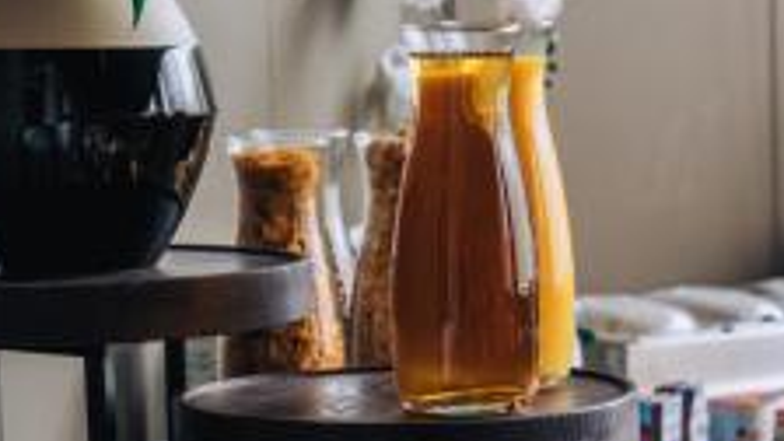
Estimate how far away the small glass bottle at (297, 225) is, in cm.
228.9
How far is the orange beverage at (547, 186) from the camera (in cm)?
196.4
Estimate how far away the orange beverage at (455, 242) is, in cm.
177.1
